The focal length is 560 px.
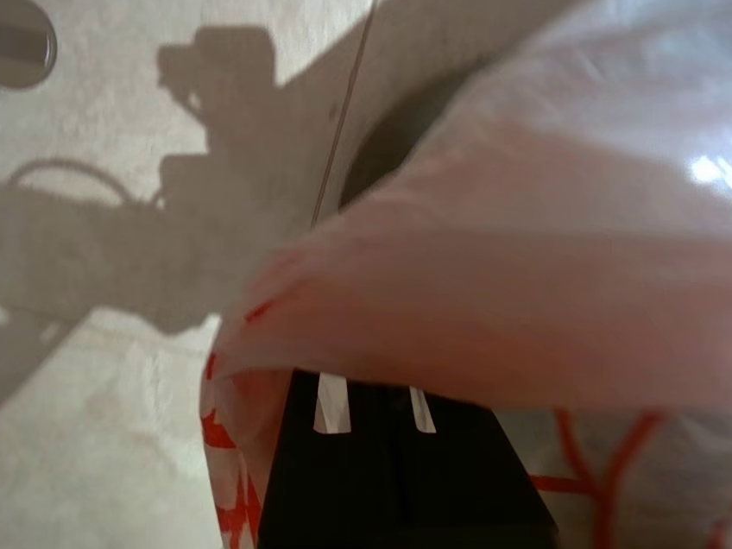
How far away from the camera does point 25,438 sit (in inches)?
16.52

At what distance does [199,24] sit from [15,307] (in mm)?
247

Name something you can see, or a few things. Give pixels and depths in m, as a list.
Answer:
- bin (401, 139): 0.385 m

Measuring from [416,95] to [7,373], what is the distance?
37.0cm

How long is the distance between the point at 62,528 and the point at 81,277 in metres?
0.224

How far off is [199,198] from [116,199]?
60 mm

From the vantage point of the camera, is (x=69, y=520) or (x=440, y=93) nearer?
(x=440, y=93)

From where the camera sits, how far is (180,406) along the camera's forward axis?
16.55 inches

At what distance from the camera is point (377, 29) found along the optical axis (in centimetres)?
36.9

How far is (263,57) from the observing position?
0.368 meters

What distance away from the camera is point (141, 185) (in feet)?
1.249

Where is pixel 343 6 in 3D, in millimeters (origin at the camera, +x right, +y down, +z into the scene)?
(-16, -173, 364)

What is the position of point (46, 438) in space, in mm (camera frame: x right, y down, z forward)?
(-258, 132, 421)

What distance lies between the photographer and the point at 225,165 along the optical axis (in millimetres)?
381

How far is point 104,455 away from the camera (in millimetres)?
426

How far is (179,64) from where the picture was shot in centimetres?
36.5

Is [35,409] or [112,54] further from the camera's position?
[35,409]
